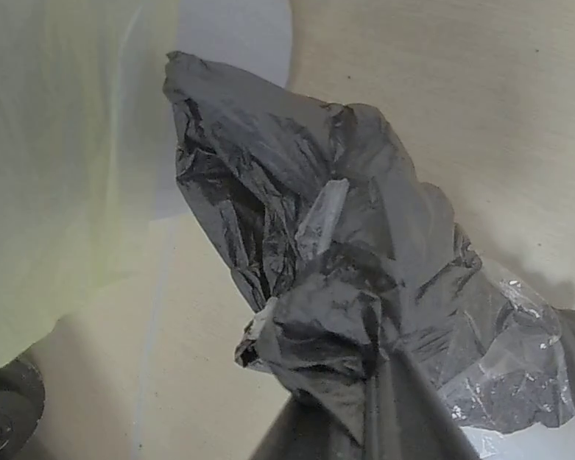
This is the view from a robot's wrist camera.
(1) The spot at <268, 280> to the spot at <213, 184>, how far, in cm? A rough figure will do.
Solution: Around 3 centimeters, point to point.
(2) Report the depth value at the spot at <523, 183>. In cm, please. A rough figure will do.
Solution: Looks like 14 centimeters.
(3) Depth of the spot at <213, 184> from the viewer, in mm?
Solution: Roughly 96 millimeters.
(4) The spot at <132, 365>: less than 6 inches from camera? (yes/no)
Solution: No
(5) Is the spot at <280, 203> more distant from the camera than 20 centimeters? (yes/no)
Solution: No
